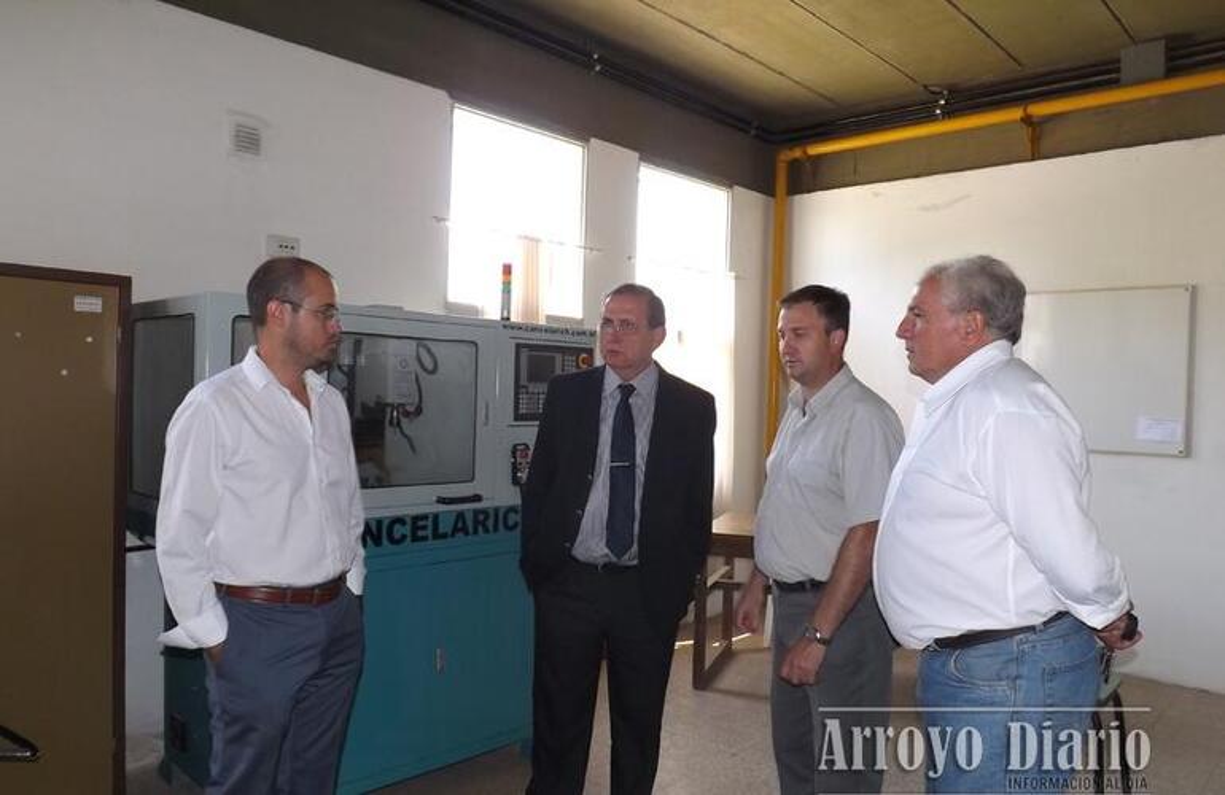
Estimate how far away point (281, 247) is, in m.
3.178
